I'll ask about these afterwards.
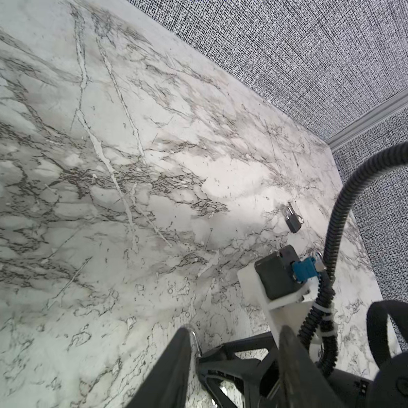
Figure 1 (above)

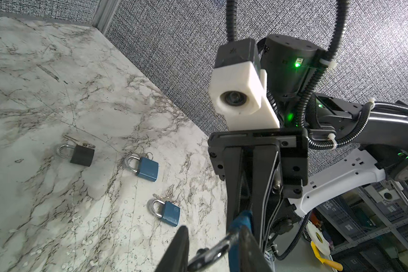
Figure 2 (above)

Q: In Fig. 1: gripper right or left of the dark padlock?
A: Left.
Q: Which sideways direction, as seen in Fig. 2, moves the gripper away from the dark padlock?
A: Right.
